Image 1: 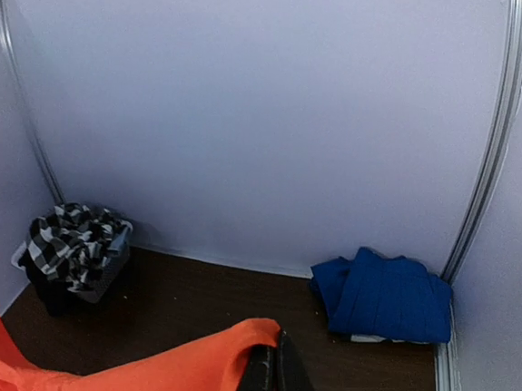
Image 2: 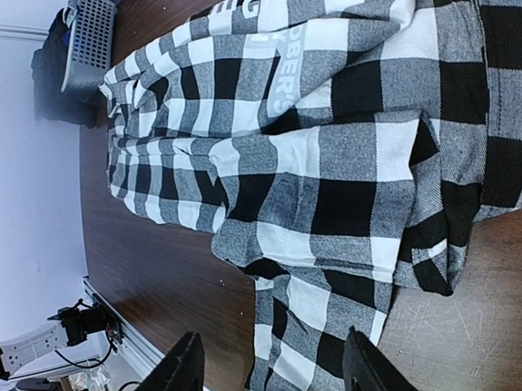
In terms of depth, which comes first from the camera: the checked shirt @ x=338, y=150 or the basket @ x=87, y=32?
the checked shirt

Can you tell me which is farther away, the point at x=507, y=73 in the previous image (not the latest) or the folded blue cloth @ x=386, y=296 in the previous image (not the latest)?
the folded blue cloth @ x=386, y=296 in the previous image (not the latest)

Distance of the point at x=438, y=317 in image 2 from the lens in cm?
approx. 17.7cm

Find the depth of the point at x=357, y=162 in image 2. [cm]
approx. 19.5cm

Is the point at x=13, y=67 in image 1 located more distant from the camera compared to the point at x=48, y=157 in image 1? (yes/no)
no

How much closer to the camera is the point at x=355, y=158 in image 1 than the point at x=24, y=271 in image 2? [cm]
11.5cm

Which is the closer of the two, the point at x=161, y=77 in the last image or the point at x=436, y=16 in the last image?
the point at x=436, y=16 in the last image

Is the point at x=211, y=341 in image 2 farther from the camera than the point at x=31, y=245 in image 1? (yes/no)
no

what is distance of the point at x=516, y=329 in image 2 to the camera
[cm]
approx. 13.8cm

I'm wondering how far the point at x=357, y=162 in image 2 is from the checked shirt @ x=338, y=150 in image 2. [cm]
approx. 1.5cm

